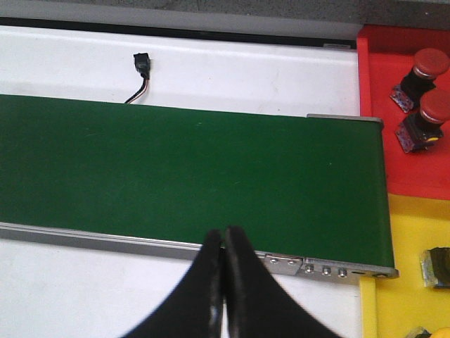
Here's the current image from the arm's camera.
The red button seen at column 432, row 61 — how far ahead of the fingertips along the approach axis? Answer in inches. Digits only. 11.9
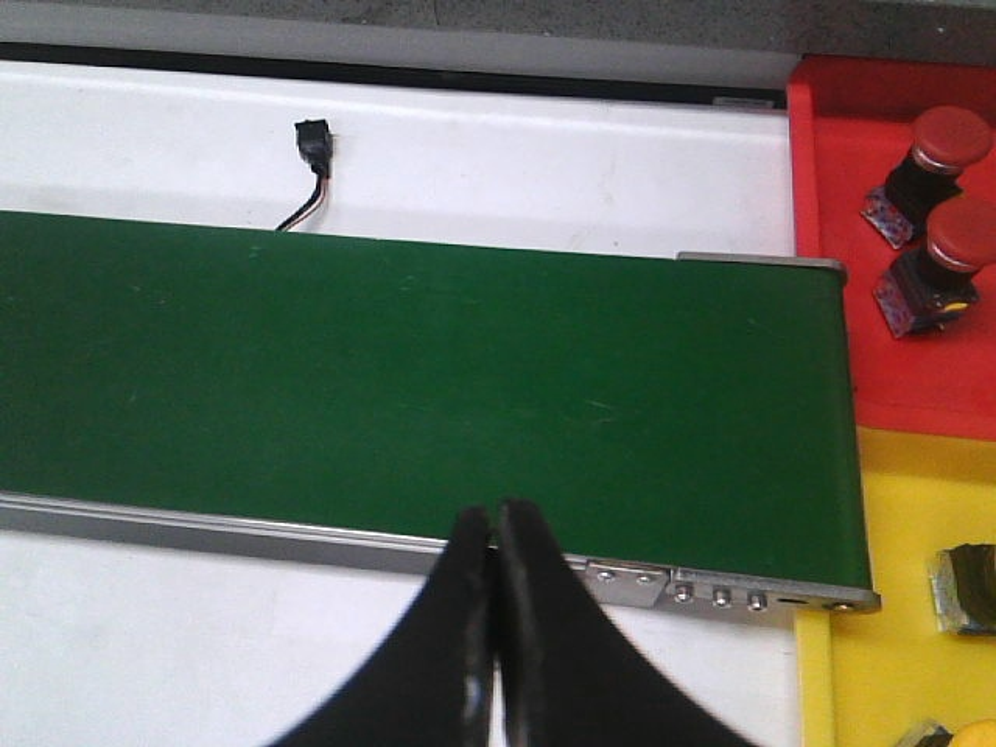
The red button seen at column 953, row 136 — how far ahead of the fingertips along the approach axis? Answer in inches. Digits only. 12.0
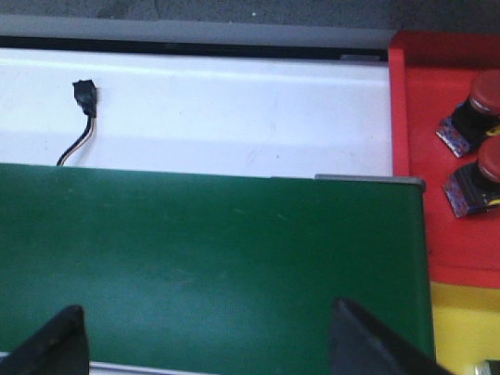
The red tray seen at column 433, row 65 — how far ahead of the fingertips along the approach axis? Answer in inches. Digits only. 14.7
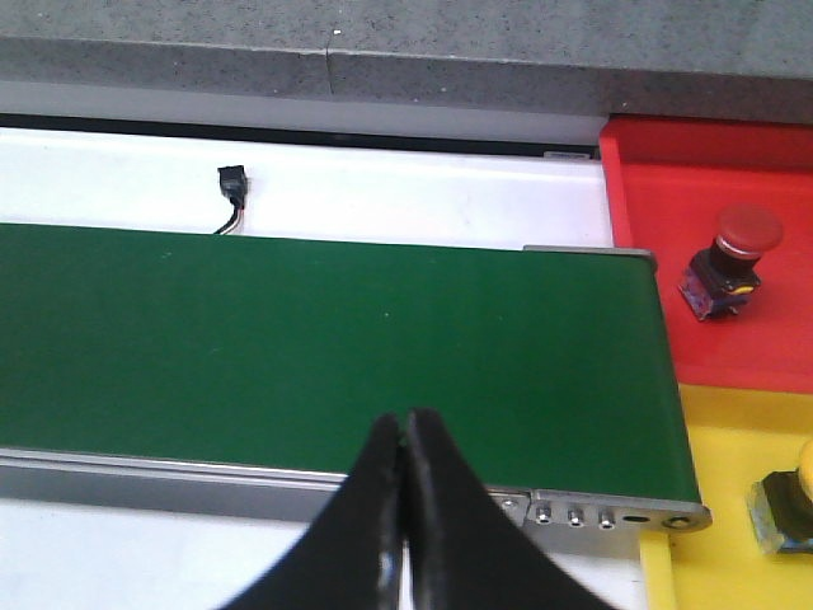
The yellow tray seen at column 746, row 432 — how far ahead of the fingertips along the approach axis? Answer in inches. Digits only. 8.8
